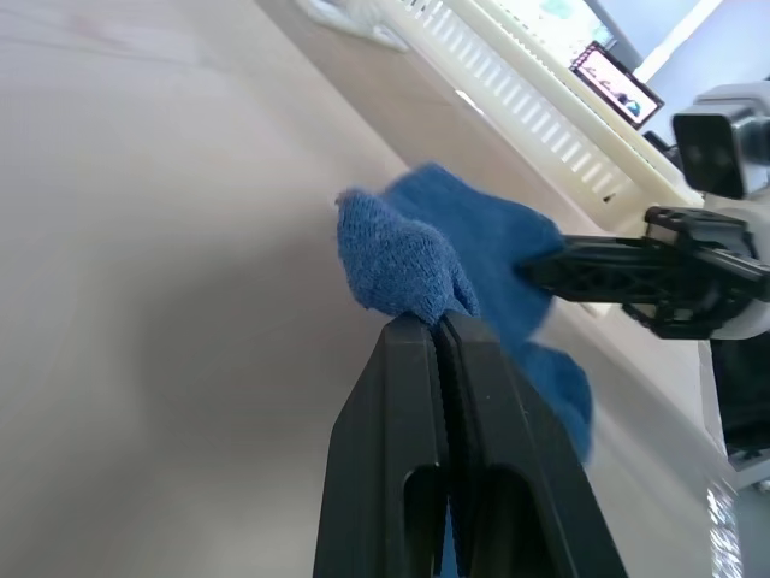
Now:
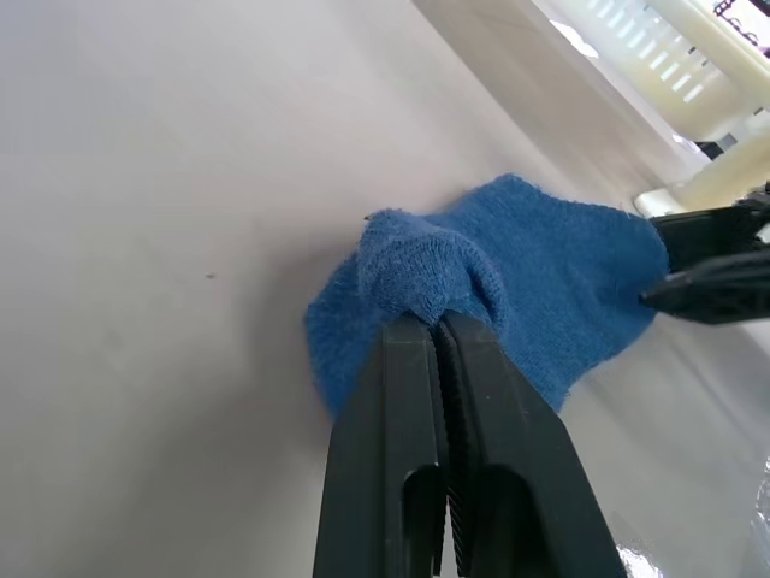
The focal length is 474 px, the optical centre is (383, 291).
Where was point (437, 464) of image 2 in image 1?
on the gripper
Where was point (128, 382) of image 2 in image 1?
out of view
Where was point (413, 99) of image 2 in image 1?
hidden
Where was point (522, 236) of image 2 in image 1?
hidden
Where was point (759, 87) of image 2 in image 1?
[663, 195]
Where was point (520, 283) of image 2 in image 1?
hidden
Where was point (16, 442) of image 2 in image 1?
out of view
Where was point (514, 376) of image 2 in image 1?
on the gripper
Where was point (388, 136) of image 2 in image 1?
hidden
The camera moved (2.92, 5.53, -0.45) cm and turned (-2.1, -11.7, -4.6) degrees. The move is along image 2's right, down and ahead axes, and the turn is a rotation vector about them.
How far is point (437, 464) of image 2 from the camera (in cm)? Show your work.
Match in image 1: it moves with the camera, so can't triangulate
Estimated depth ≈ 5.8 cm
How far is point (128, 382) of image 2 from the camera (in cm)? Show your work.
Match in image 1: out of view, so can't triangulate
Estimated depth ≈ 10.0 cm
